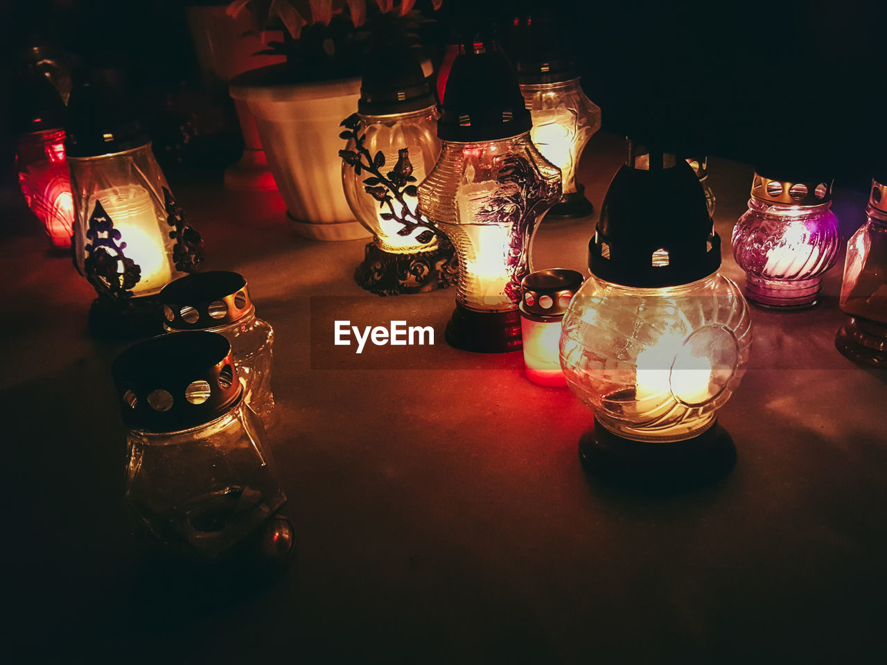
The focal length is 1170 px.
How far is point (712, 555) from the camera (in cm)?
75.4
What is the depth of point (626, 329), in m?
0.785
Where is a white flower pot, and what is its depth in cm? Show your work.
Location: (304, 146)
Edges: (278, 65), (336, 238)
Size in the image = √((336 − 278)² + (238 − 65)²) = 182 px
Physical size ≈ 19.0 cm
Distance = focal length × physical size ÷ size in the image = 1170 × 19.0 ÷ 182 = 122.1 cm
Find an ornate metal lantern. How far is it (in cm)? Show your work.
Location: (393, 176)
Edges: (385, 49), (402, 291)
Size in the image = √((402 − 385)² + (291 − 49)²) = 243 px
Physical size ≈ 22.5 cm
Distance = focal length × physical size ÷ size in the image = 1170 × 22.5 ÷ 243 = 108.3 cm
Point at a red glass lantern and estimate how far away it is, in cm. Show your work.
Location: (44, 156)
Edges: (30, 69), (59, 249)
Size in the image = √((59 − 30)² + (249 − 69)²) = 182 px
Physical size ≈ 18.5 cm
Distance = focal length × physical size ÷ size in the image = 1170 × 18.5 ÷ 182 = 118.9 cm
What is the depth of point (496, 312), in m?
0.985
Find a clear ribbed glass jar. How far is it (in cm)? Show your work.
Location: (192, 444)
Edges: (162, 336), (222, 551)
Size in the image = √((222 − 162)² + (551 − 336)²) = 223 px
Physical size ≈ 14.3 cm
Distance = focal length × physical size ÷ size in the image = 1170 × 14.3 ÷ 223 = 75.0 cm
